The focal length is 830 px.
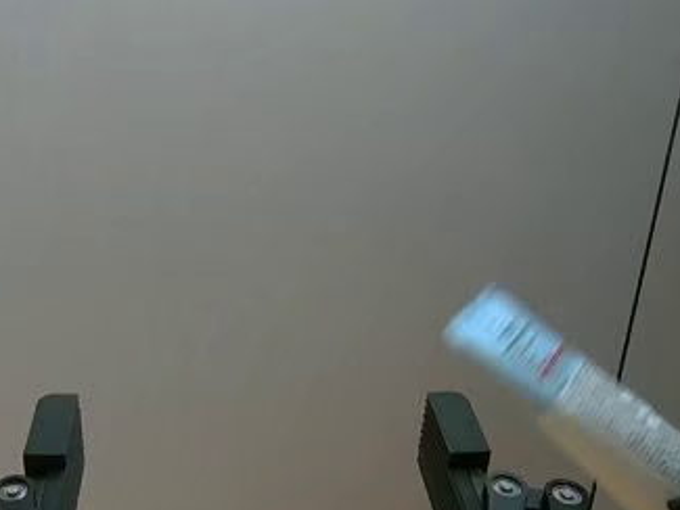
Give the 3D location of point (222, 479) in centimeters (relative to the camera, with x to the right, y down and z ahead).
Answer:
(-6.9, 13.2, 47.6)

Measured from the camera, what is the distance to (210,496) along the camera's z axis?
18.64 inches

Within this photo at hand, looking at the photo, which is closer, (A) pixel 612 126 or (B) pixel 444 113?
(B) pixel 444 113

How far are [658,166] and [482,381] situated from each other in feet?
0.692

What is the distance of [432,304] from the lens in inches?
21.41

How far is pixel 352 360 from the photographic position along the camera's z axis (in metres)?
0.516

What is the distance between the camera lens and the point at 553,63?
0.568 m

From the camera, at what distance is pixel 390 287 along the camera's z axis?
1.717 ft

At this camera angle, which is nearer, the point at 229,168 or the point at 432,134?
the point at 229,168

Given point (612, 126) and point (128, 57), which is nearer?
point (128, 57)

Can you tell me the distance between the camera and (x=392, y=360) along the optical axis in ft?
1.747

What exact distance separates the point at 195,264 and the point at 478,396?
0.769 ft

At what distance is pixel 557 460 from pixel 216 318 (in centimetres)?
30.6

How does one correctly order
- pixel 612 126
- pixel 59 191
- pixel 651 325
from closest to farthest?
pixel 59 191, pixel 612 126, pixel 651 325

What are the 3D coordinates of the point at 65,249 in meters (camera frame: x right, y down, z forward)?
(-0.140, -0.003, 0.408)

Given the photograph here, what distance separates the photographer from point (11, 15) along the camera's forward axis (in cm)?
37.8

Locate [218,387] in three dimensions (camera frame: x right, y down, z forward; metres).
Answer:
(-0.070, 0.076, 0.466)

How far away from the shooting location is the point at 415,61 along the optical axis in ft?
1.673

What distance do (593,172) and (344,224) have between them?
8.12 inches

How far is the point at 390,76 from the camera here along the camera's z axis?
501mm

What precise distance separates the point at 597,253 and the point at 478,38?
0.187 meters

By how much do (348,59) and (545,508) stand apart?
0.367 m

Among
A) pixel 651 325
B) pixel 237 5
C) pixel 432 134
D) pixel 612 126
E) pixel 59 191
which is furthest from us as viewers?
pixel 651 325
